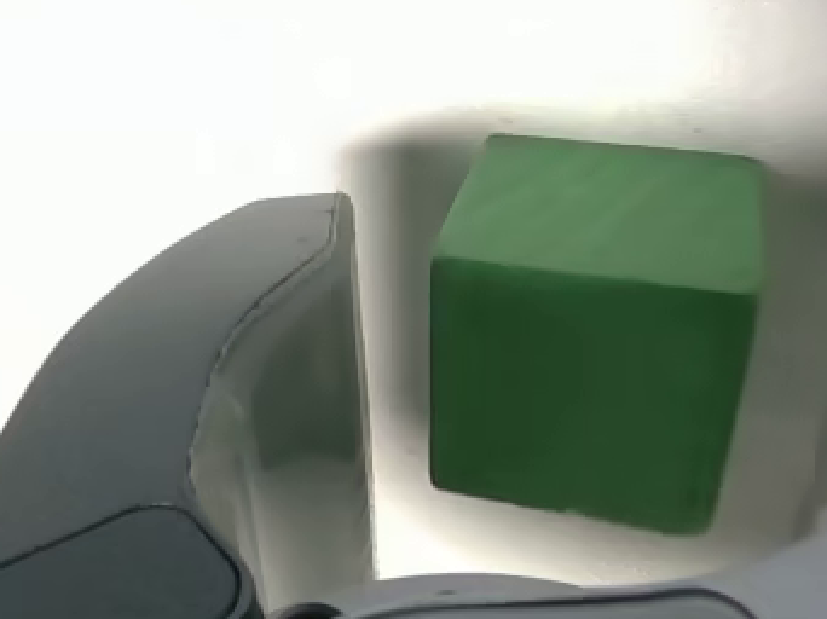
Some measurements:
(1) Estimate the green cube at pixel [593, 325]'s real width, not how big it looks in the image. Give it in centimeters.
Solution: 3.9 cm
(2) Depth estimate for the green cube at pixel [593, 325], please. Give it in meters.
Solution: 0.115 m
